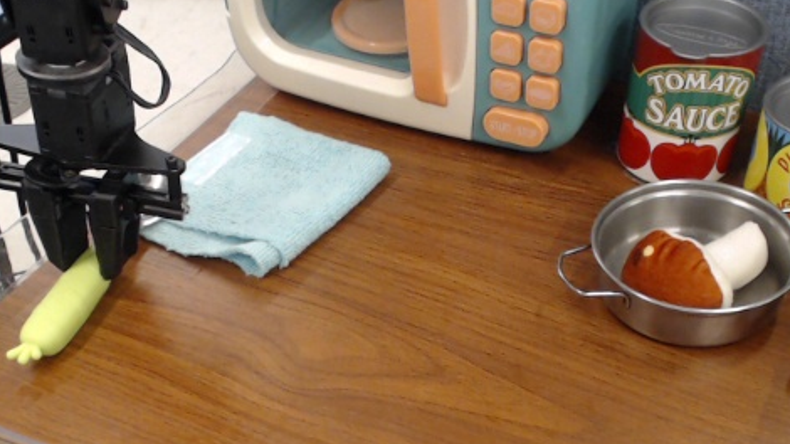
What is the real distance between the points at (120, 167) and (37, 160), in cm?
4.9
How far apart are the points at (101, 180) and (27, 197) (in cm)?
3.5
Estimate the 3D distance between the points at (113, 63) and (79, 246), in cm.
10.2
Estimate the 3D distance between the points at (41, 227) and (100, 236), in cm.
3.0
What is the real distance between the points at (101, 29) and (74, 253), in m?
0.123
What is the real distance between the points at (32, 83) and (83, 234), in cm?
10.1
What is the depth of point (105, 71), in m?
0.450
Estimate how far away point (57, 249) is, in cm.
50.5
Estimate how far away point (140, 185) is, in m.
0.493
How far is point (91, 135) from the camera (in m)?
0.462
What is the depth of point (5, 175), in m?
0.492
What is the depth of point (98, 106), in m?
0.462
